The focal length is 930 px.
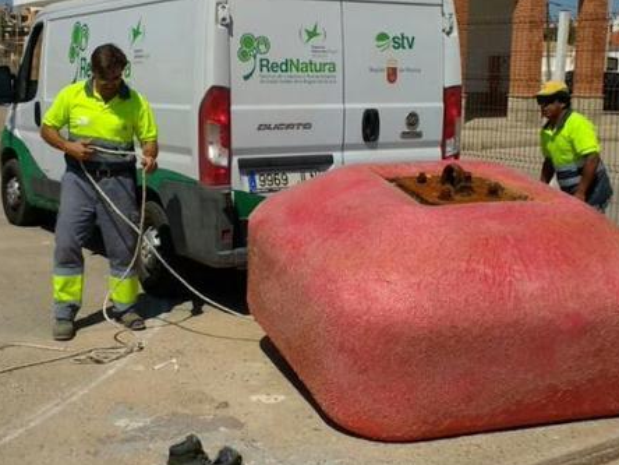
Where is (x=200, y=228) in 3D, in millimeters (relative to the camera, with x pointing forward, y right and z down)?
(5960, -698, -28)

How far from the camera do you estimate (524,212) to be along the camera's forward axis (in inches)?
170

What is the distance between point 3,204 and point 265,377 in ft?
18.7

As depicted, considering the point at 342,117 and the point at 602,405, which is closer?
the point at 602,405

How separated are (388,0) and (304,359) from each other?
3.05 metres

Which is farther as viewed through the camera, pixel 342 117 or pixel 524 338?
pixel 342 117

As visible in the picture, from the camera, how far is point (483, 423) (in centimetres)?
421

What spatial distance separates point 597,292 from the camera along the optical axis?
4117mm

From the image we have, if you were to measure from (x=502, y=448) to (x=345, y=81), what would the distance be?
9.77 ft

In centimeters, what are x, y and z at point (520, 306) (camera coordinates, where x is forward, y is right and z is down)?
(400, 90, 32)

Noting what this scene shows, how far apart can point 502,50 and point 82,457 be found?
964 centimetres

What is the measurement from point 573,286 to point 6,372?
3.04m

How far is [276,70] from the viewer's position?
5990 millimetres

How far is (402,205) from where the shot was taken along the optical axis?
14.2 ft

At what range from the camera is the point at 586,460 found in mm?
4019

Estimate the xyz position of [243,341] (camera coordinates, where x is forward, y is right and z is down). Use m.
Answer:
(5.70, -0.40, 0.66)

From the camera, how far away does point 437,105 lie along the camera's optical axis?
677cm

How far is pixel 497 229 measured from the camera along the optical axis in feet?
13.7

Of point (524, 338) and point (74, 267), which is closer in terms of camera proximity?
point (524, 338)

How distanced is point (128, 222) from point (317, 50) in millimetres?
1667

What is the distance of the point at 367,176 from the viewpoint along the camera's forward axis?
16.2 feet
